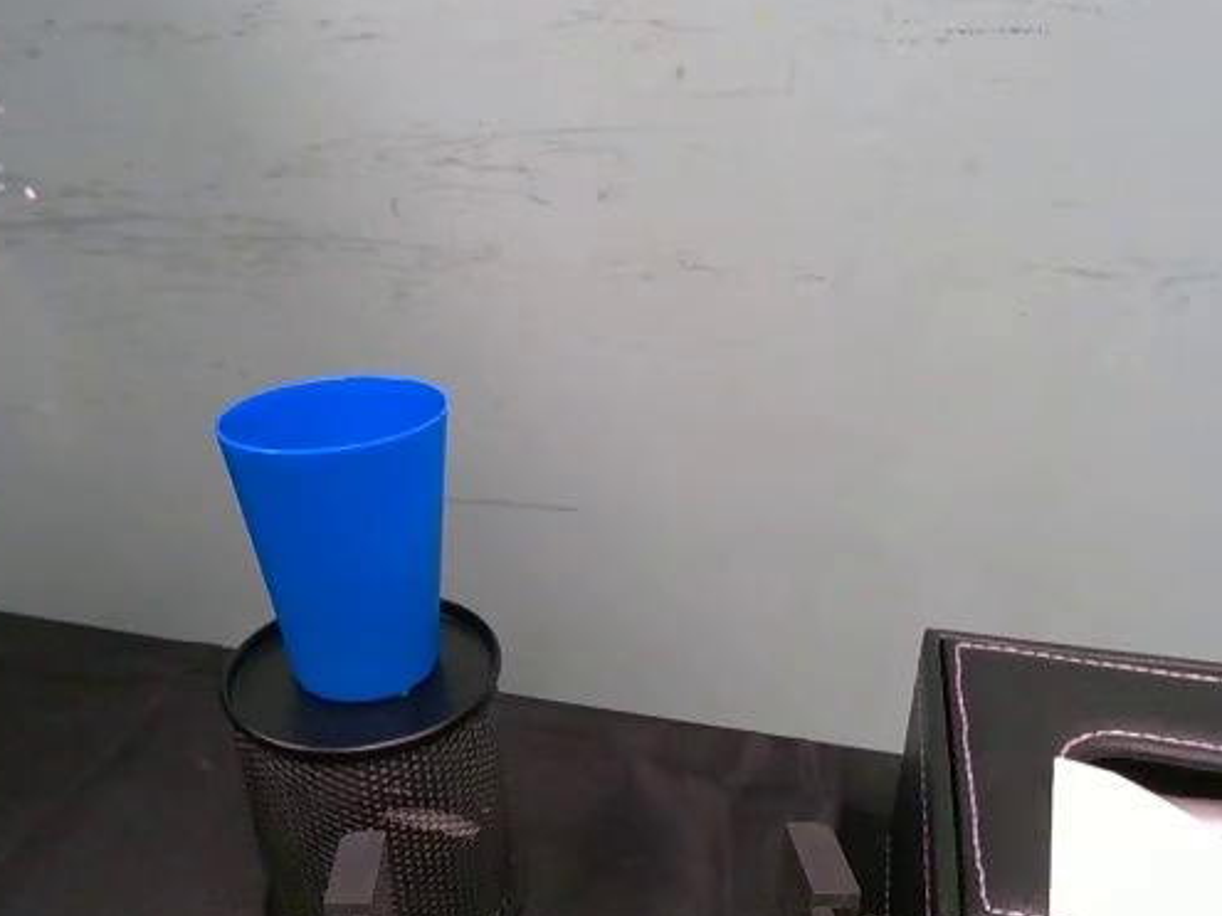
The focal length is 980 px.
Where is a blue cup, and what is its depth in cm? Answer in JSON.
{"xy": [334, 458], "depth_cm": 23.6}
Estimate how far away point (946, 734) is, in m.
0.26
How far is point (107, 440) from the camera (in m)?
0.83
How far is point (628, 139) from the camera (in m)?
0.60
